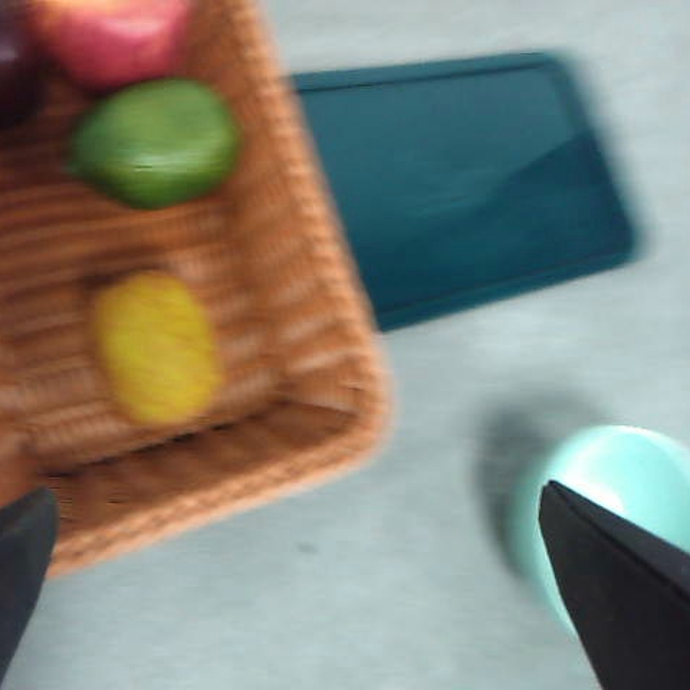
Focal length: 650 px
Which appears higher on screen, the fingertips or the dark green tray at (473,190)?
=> The dark green tray at (473,190) is higher in the shot.
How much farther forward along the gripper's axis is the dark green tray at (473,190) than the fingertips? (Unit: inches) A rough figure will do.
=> Something like 13 in.
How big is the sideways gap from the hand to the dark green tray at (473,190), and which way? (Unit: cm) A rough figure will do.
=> Around 11 cm to the right.
